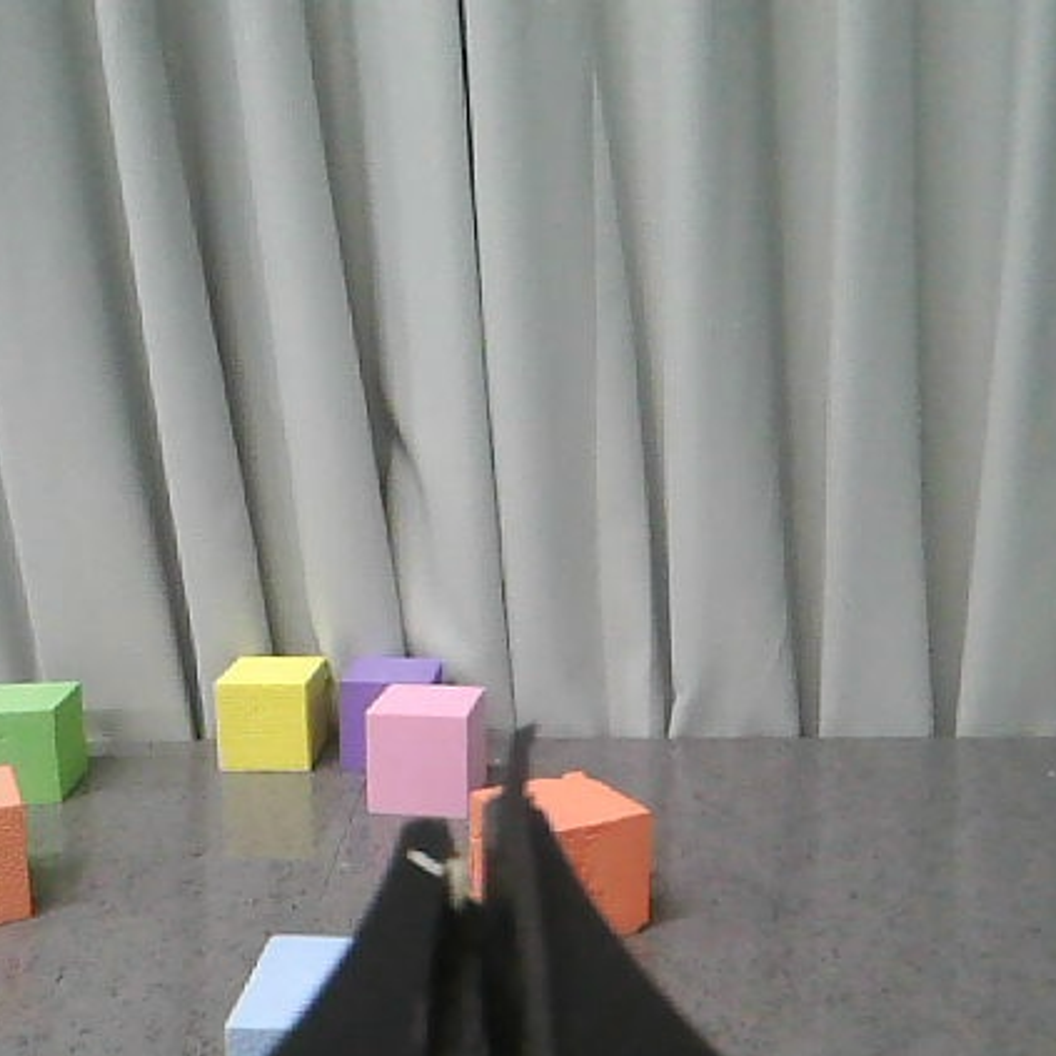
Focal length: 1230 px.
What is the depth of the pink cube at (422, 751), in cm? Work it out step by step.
Physical size ~ 6.8 cm
Opposite edges: (368, 751), (485, 751)
Size in the image = 485 - 368 = 117 px
Depth = focal length * physical size / size in the image = 1230 * 6.8 / 117 = 71.5 cm
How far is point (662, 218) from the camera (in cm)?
74.5
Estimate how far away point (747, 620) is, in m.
0.802
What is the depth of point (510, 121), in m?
0.731
